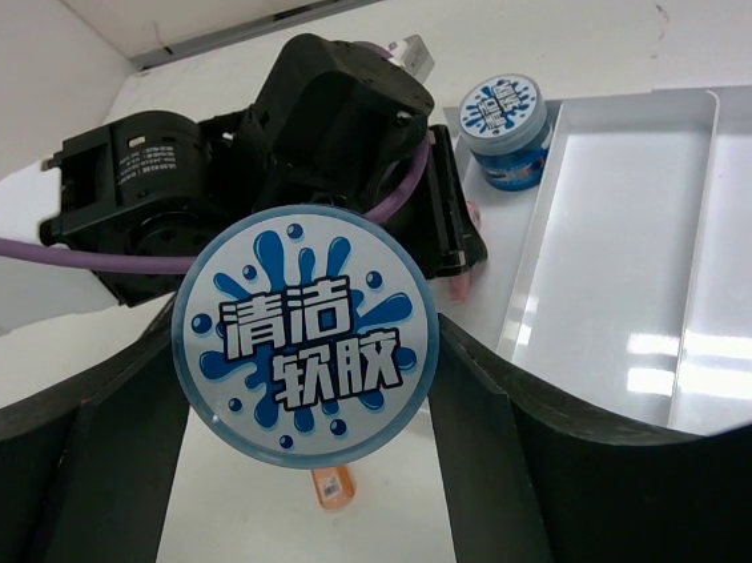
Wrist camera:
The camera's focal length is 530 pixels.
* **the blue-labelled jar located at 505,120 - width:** 6.0 cm
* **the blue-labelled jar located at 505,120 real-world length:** 9.0 cm
